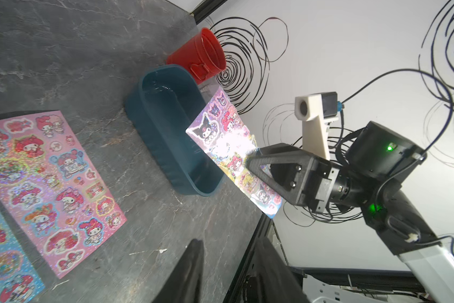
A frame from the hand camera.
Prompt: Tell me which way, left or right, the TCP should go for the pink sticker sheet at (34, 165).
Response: left

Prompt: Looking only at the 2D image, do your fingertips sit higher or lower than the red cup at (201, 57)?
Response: lower

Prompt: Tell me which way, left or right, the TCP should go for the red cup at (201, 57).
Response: left

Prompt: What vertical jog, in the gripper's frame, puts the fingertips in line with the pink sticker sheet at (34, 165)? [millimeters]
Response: 24 down

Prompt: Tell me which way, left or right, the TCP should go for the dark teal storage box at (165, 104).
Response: left

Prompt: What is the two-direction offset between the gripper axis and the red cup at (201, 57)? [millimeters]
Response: 60 left, 68 up

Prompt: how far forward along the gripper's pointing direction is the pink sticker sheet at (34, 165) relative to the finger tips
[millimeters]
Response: 109

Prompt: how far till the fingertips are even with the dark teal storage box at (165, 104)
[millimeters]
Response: 328

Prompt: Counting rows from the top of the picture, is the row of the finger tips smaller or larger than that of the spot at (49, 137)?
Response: larger

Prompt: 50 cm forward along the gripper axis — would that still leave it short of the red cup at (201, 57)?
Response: no

